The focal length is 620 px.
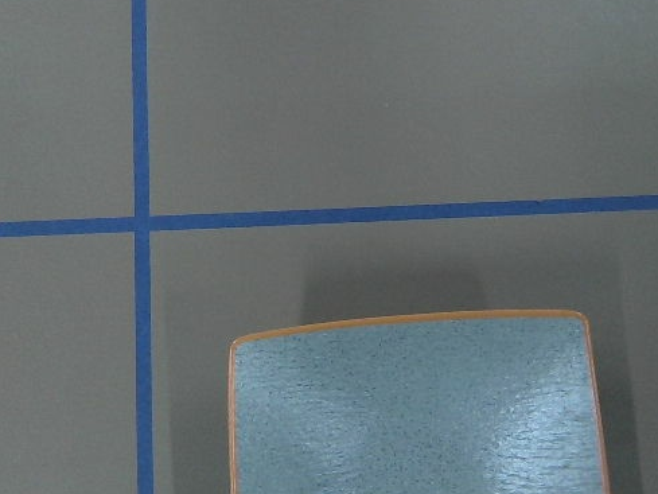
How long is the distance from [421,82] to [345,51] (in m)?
0.058

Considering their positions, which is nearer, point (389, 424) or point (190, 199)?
point (389, 424)

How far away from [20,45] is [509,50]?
1.117 ft

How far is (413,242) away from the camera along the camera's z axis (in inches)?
16.76

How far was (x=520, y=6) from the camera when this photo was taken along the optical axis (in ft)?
1.439

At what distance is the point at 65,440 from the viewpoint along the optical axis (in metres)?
0.413

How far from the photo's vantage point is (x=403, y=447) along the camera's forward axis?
353 millimetres

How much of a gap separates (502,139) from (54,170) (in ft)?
1.010

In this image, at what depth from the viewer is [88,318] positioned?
0.419 metres

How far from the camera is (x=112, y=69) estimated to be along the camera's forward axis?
1.416 feet

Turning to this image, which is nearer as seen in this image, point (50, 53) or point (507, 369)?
point (507, 369)

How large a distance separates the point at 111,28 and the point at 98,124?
0.068 metres

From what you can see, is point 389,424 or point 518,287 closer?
point 389,424

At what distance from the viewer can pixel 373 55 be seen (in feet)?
1.426

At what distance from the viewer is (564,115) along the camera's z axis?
43.3 centimetres

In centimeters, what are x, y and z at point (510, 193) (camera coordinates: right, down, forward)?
(12.6, -3.7, 42.9)

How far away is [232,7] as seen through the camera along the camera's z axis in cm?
43.6

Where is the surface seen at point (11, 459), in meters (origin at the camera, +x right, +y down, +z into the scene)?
(-0.205, 0.138, 0.412)

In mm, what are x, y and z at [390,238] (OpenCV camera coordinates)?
(42, -6, 426)

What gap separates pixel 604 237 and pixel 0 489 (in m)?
0.434

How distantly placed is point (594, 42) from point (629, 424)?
0.266 metres
